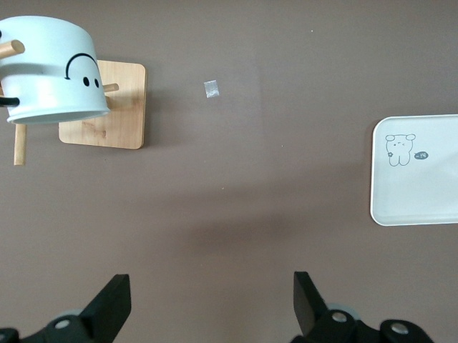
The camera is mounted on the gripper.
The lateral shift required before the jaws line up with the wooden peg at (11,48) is 0.152 m left.
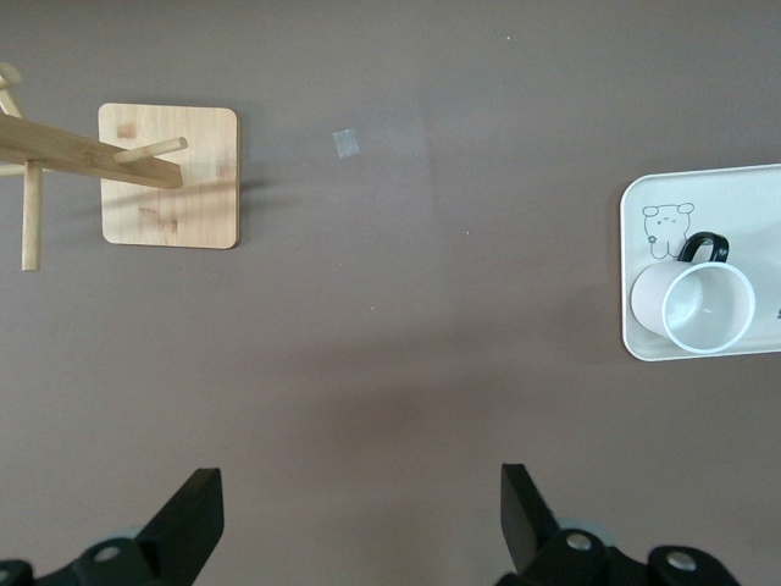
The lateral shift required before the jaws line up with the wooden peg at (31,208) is 0.248 m left.
